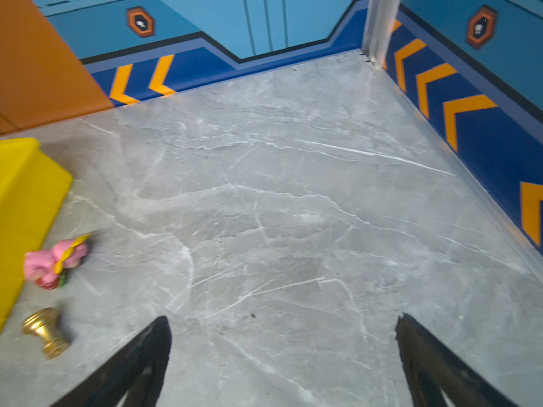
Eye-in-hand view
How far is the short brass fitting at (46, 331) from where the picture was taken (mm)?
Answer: 261 millimetres
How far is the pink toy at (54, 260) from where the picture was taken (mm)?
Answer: 283 millimetres
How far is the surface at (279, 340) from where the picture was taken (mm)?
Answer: 238 millimetres
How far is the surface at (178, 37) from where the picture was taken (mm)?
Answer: 435 millimetres
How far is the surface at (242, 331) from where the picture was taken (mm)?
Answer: 247 millimetres
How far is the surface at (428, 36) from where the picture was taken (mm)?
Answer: 365 millimetres
